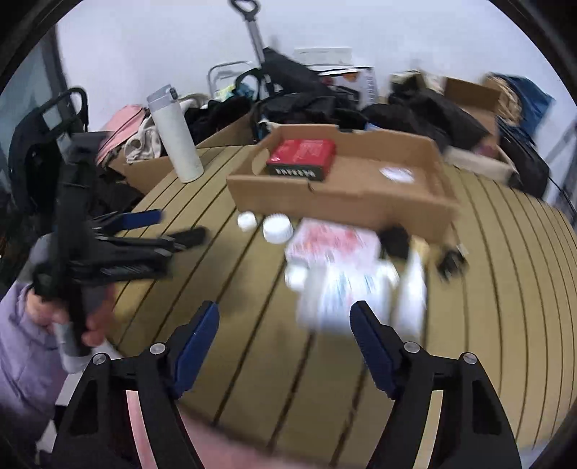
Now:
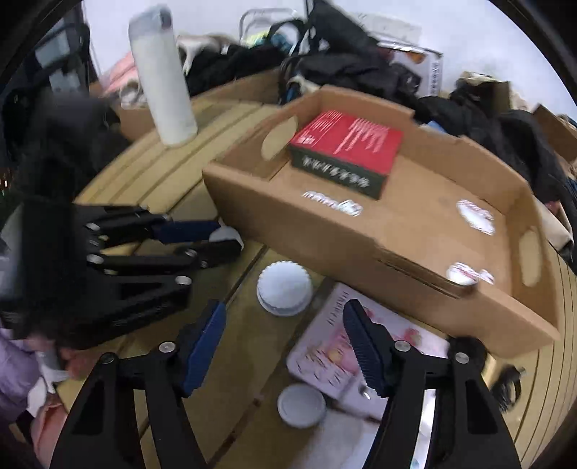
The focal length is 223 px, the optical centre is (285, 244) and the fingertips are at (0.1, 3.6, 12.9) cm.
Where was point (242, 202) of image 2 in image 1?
[249, 190]
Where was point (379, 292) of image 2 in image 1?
[330, 216]
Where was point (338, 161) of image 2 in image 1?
[296, 165]
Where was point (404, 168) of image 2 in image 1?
[340, 162]
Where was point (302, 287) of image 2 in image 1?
[287, 227]
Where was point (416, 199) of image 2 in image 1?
[350, 176]
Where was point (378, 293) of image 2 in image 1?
[329, 217]
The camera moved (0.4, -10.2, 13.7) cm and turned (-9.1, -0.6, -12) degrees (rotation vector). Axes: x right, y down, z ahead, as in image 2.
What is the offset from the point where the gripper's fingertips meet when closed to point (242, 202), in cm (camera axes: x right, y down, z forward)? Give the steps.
Match in image 1: (249, 190)
Lens distortion: small
Corrected for the turn = (249, 190) rotated by (9.1, 0.6, 12) degrees = (266, 144)
Disparity in y = 144 - 202 = -58 px
Pixels from centre = 144 - 244 = -100 px
Depth = (focal length × move down - pixels from centre × move ahead) / disparity = (223 × (-10.2) - (-100) × 13.7) / (-58) = (-2274.6 - (-1370)) / (-58) = -904.6 / (-58) = 15.6 cm
Right of the camera = (x - centre x) × depth / focal length = (242 - 285) × 15.6 / 223 = -3.0 cm
Down from the camera = (y - centre y) × depth / focal length = (202 - 244) × 15.6 / 223 = -2.9 cm
From the fingertips = (right, down, depth) - fingertips = (-3.0, -2.9, 15.6) - (0.1, 3.6, 12.9) = (-3.1, -6.5, 2.7) cm
Between the fingers? no
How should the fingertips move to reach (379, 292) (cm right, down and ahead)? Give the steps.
Match in image 1: (330, 216)
Lens distortion: small
Corrected for the turn = (330, 216) rotated by (9.1, 0.6, 12) degrees = (343, 190)
Disparity in y = 190 - 292 = -102 px
Pixels from centre = 190 - 244 = -54 px
Depth = (focal length × move down - pixels from centre × move ahead) / disparity = (223 × (-10.2) - (-54) × 13.7) / (-102) = (-2274.6 - (-739.8)) / (-102) = -1534.8 / (-102) = 15.0 cm
Right of the camera ≈ 6.9 cm
Down from the camera ≈ 3.5 cm
From the fingertips = (right, down, depth) - fingertips = (6.9, 3.5, 15.0) - (0.1, 3.6, 12.9) = (6.8, -0.1, 2.1) cm
Between the fingers? no
